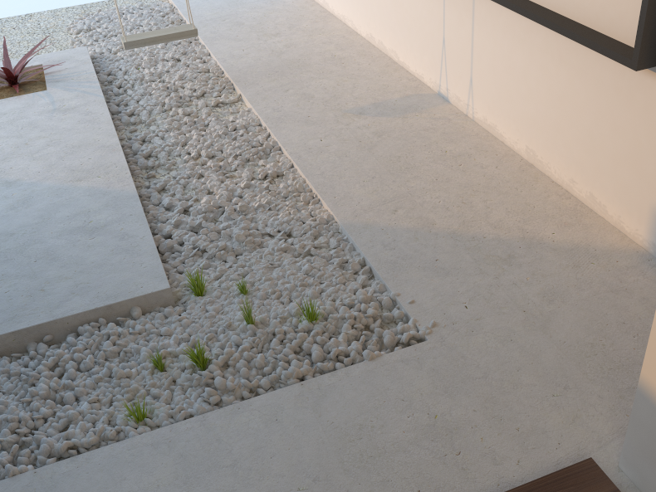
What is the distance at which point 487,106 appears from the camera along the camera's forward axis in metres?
4.06

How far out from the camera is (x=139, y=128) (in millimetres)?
4682

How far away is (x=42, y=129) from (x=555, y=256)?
3095mm

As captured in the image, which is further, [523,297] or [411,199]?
[411,199]

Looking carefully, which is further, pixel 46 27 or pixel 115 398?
pixel 46 27

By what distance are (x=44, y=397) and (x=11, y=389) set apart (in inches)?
6.4

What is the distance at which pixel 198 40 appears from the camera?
595 cm

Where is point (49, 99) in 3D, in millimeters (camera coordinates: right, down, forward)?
(-1787, -936, 4898)

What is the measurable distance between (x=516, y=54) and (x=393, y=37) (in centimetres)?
155

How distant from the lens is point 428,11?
14.6ft

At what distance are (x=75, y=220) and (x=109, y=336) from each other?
86 cm

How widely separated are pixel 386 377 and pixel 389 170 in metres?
1.54

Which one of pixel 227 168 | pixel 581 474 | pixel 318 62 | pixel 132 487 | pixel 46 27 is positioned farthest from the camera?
pixel 46 27

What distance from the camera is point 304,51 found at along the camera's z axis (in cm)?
543

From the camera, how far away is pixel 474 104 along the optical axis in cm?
419

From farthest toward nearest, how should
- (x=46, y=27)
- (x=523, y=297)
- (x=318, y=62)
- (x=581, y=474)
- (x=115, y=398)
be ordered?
(x=46, y=27)
(x=318, y=62)
(x=523, y=297)
(x=115, y=398)
(x=581, y=474)

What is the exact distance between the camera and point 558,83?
11.1 ft

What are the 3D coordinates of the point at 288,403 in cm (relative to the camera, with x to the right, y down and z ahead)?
(-14, 55, 251)

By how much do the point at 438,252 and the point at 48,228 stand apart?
183 centimetres

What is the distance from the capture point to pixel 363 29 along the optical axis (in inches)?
218

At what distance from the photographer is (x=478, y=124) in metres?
4.20

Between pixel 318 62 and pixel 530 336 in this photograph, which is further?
pixel 318 62

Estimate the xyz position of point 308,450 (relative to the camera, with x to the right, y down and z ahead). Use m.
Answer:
(-0.06, 0.66, 2.33)
